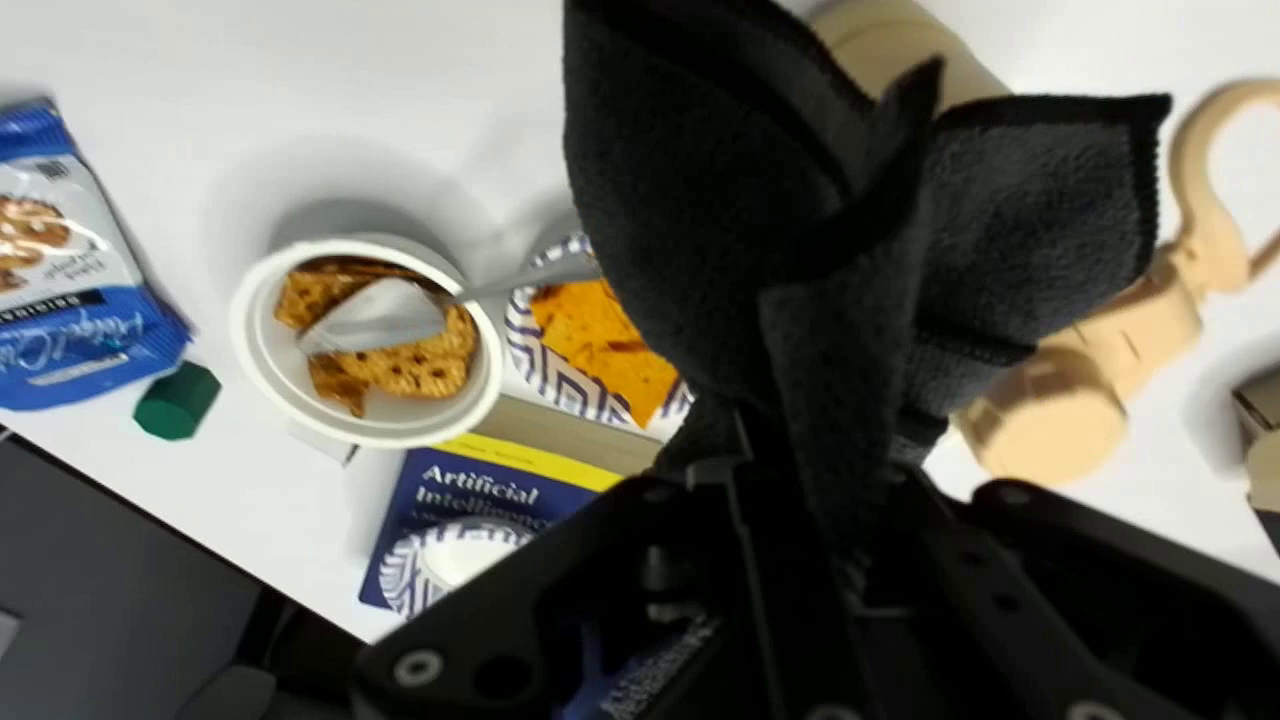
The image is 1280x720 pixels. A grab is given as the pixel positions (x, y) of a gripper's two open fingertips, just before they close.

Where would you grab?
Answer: [[386, 521], [433, 548]]

